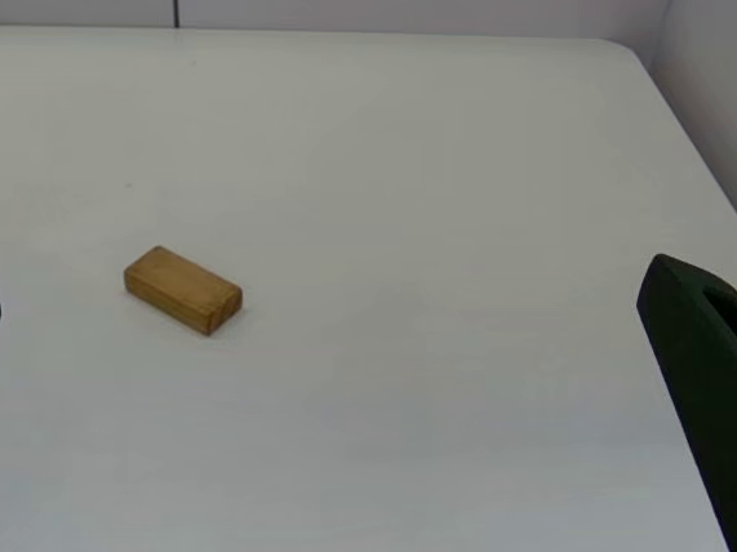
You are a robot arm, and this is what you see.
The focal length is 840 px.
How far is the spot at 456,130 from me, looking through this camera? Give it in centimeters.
In this image, the depth of the spot at 456,130 is roughly 61.1 cm.
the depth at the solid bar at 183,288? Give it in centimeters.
The solid bar at 183,288 has a depth from the camera of 42.1 cm.
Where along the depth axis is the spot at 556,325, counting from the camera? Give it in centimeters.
Along the camera's viewing axis, the spot at 556,325 is 45.7 cm out.
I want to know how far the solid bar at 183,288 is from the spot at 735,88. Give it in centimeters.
The 3D distance between the solid bar at 183,288 and the spot at 735,88 comes to 40.1 cm.
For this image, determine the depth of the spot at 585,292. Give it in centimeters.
The spot at 585,292 sits 48.1 cm from the camera.
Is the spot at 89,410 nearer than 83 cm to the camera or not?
Yes
